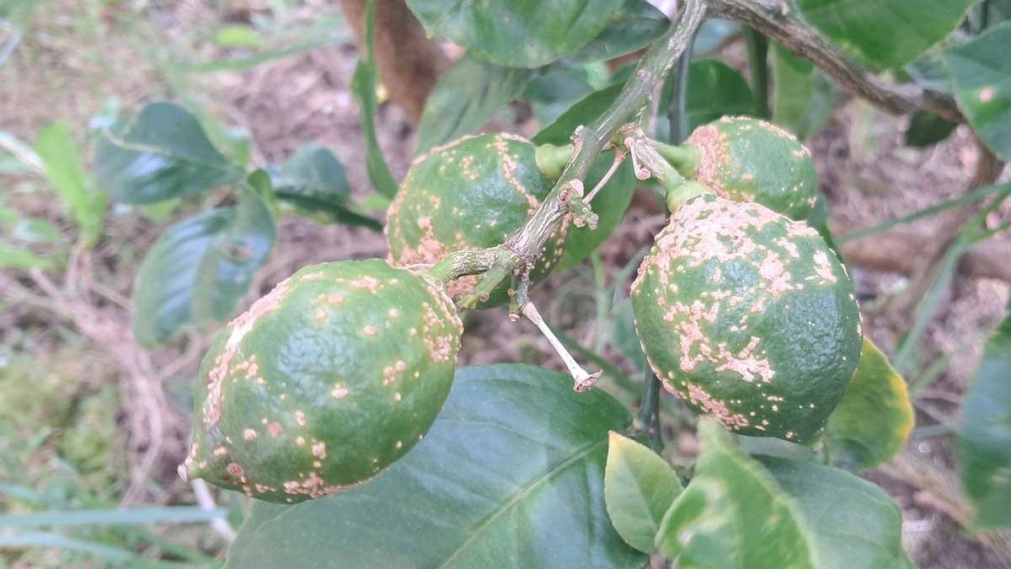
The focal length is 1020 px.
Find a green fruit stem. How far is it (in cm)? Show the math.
Pixel: (663, 169)
Endpoints: (628, 130), (689, 199)
Span in the image = √((689 − 628)² + (199 − 130)²) = 92 px
Physical span ≈ 1.9 cm
Distance from the camera = focal length × physical span ÷ span in the image = 1020 × 1.9 ÷ 92 = 21.1 cm
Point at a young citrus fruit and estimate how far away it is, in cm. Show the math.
Pixel: (323, 381)
Endpoints: (184, 476), (446, 296)
Span in the image = √((446 − 184)² + (476 − 296)²) = 318 px
Physical span ≈ 5.5 cm
Distance from the camera = focal length × physical span ÷ span in the image = 1020 × 5.5 ÷ 318 = 17.6 cm
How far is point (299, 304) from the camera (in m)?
0.179
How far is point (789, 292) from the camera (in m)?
0.186
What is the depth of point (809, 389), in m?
0.187
